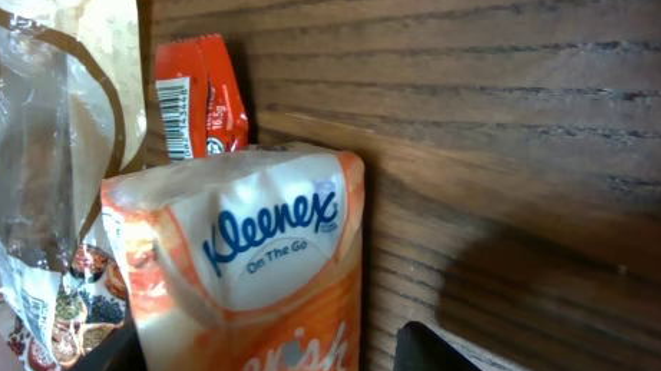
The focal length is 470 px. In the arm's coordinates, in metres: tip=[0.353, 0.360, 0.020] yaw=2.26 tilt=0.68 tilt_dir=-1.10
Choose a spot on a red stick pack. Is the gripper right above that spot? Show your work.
Red stick pack: pixel (204, 116)
Spot straight below the gripper: (280, 343)
Gap right in the image ≈ -0.041 m
Gap up in the image ≈ 0.039 m
Image right, in the arm's axes = (cos(yaw), sin(yaw)) = (cos(2.26), sin(2.26)) = (-0.636, 0.772)
Image up, in the arm's axes = (-sin(yaw), cos(yaw)) = (-0.772, -0.636)
Move = gap right × image right + gap up × image up = -0.041 × (-0.636, 0.772) + 0.039 × (-0.772, -0.636) = (-0.004, -0.056) m
New position = tip + move = (0.353, 0.360) + (-0.004, -0.056) = (0.349, 0.304) m
Length of the move = √((-0.004)² + (-0.056)²) = 0.056 m
Lined up (within 0.02 m)? 0.056 ≥ 0.02, so no
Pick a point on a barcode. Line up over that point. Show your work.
Barcode: pixel (172, 88)
Spot straight below the gripper: (280, 343)
Gap right in the image ≈ -0.054 m
Gap up in the image ≈ 0.046 m
Image right, in the arm's axes = (cos(yaw), sin(yaw)) = (cos(2.26), sin(2.26)) = (-0.636, 0.772)
Image up, in the arm's axes = (-sin(yaw), cos(yaw)) = (-0.772, -0.636)
Move = gap right × image right + gap up × image up = -0.054 × (-0.636, 0.772) + 0.046 × (-0.772, -0.636) = (-0.001, -0.071) m
New position = tip + move = (0.353, 0.360) + (-0.001, -0.071) = (0.352, 0.289) m
Length of the move = √((-0.001)² + (-0.071)²) = 0.071 m
Lined up to begin with (within 0.02 m)? 0.071 ≥ 0.02, so no
